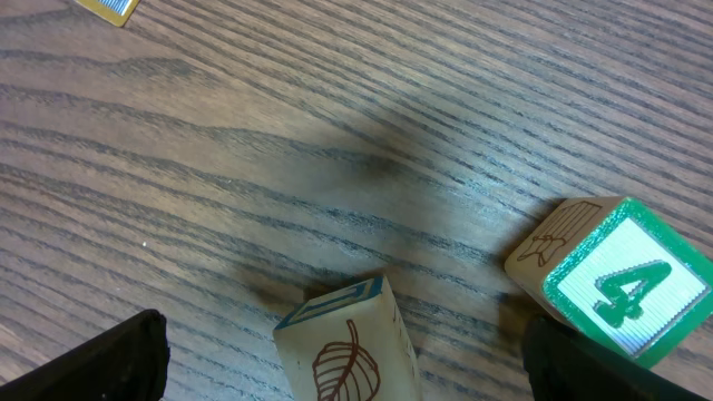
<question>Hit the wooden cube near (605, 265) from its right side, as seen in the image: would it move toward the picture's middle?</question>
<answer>yes</answer>
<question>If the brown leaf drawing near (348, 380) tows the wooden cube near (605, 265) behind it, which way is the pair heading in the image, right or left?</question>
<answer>left</answer>
